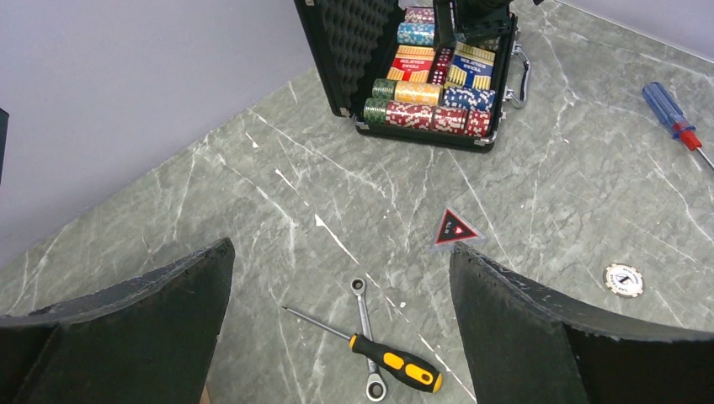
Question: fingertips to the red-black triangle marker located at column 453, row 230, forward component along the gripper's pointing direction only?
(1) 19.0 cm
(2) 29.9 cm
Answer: (1)

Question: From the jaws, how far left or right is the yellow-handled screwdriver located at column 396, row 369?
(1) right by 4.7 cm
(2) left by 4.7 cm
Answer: (1)

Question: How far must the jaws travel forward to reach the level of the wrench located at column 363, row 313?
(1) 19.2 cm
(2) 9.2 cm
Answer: (2)

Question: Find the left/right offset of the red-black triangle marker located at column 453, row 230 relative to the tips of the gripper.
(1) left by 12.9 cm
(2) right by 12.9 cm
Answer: (2)

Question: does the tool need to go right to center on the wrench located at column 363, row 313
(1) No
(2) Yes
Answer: (2)

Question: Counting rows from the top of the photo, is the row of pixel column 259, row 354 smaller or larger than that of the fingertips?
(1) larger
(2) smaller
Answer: (1)

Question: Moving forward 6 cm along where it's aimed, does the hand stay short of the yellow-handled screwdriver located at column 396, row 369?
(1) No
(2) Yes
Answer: (1)

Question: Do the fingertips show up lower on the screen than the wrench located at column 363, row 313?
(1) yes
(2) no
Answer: (2)

